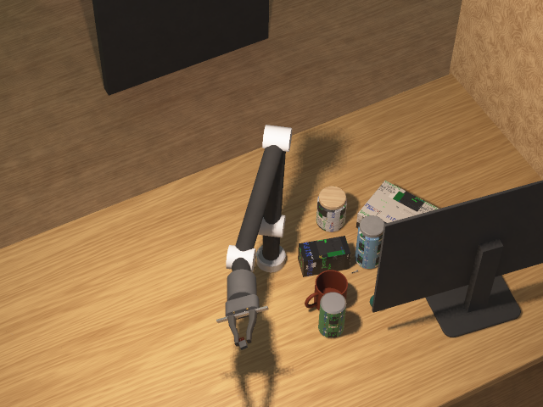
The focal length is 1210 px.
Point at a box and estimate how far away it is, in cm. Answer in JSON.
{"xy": [323, 255], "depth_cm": 319.6}
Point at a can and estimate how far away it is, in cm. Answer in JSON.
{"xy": [332, 315], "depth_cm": 303.3}
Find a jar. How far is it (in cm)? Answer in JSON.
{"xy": [331, 209], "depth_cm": 325.5}
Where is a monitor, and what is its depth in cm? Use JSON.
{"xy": [462, 259], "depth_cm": 300.0}
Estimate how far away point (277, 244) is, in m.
3.188
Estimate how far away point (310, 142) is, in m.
3.537
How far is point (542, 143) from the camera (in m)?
3.390
